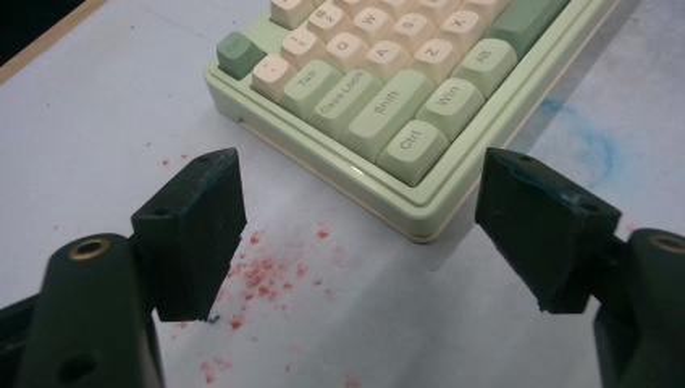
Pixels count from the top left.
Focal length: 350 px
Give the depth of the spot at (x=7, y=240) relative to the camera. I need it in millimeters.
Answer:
202 millimeters
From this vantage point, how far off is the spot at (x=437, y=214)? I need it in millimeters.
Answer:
123 millimeters
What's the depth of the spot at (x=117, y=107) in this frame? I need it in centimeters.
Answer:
23.9 centimeters
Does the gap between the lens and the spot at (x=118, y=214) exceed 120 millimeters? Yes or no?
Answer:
yes
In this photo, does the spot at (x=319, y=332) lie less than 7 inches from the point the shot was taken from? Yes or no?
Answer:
yes
